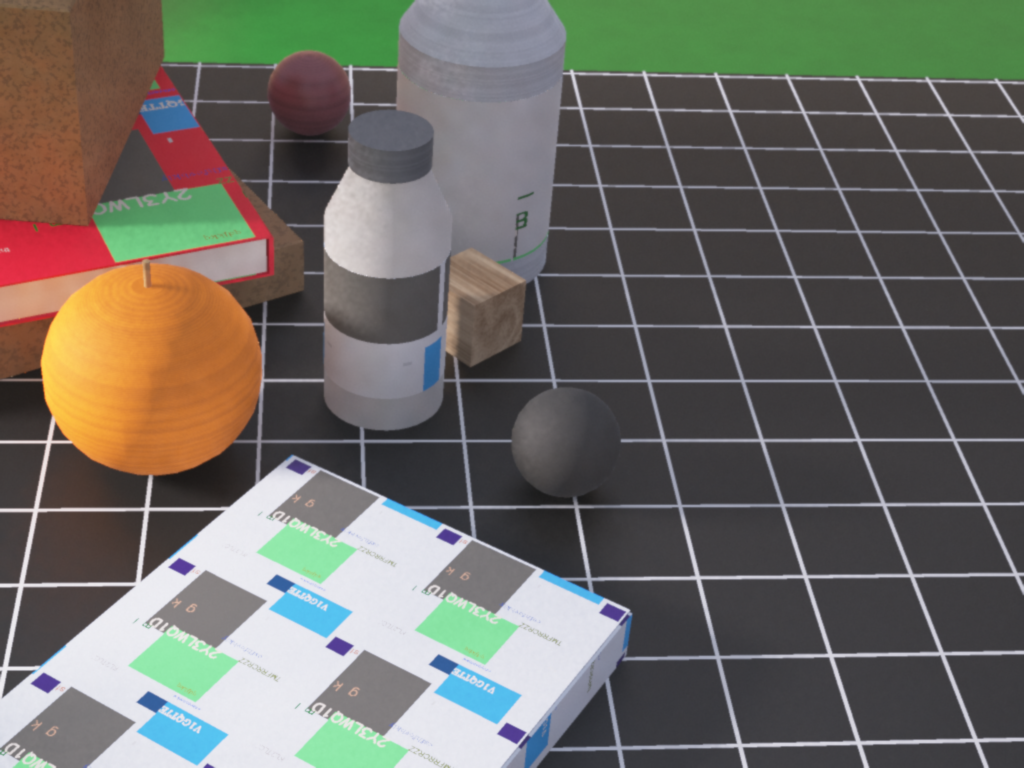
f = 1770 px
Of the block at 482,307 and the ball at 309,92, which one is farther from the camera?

The ball.

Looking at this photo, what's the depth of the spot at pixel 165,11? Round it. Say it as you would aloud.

Two hundred sixty-four centimetres.

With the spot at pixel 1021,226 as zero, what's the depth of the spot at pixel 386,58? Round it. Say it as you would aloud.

One hundred seventy-three centimetres.

